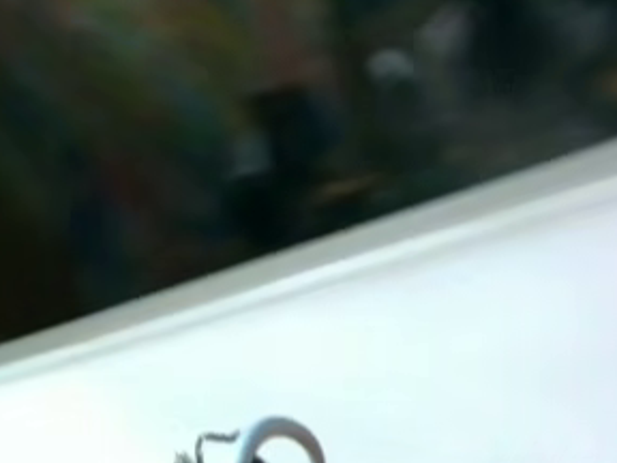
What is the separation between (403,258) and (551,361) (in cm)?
12.5

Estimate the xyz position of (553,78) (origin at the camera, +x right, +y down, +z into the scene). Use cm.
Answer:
(20.6, -13.0, 64.2)

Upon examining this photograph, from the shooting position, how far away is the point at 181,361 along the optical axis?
59.1cm

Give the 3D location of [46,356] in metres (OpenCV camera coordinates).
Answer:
(-0.254, 0.121, 0.640)

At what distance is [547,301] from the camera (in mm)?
505

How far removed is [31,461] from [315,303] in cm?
36.6

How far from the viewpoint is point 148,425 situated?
62.0 centimetres

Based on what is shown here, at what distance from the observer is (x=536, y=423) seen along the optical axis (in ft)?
1.74

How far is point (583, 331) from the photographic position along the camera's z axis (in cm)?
50.5

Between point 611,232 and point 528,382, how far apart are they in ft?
0.40

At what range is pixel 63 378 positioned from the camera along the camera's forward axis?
0.63 metres

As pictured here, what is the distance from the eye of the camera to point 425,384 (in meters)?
0.54

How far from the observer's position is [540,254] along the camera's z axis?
49.7 cm

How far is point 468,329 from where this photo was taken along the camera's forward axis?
1.717 feet

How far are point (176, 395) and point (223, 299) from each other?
0.344ft

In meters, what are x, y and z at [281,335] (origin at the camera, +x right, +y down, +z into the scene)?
(-0.023, 0.084, 0.560)
